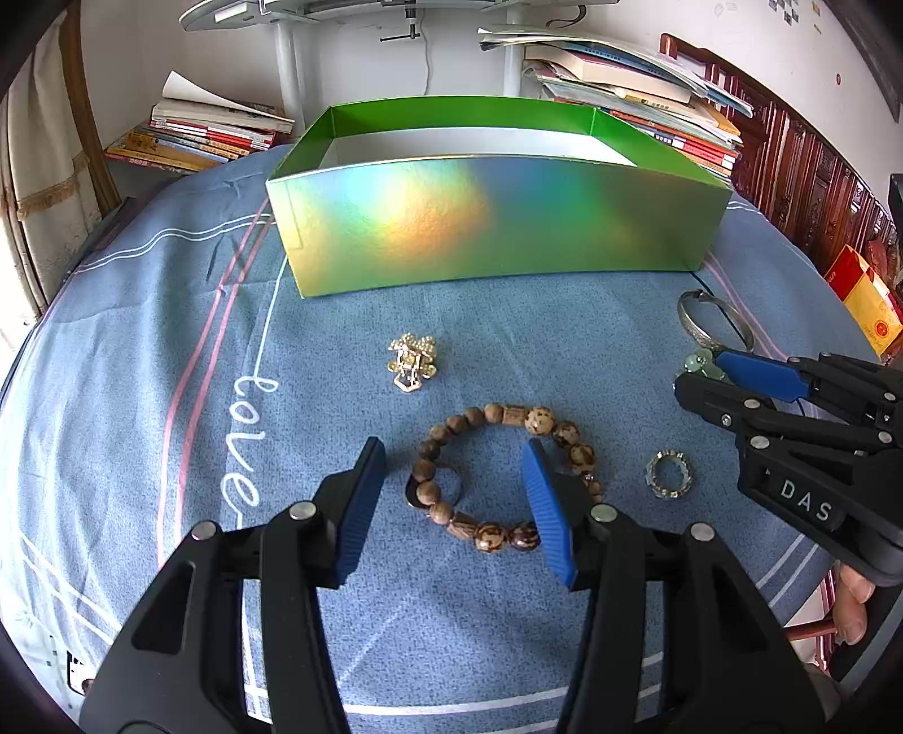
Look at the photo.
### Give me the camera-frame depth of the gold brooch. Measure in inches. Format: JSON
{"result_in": 5.6}

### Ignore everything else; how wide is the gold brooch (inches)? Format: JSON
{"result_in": 0.8}

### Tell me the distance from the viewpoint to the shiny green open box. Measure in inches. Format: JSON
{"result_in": 6.4}

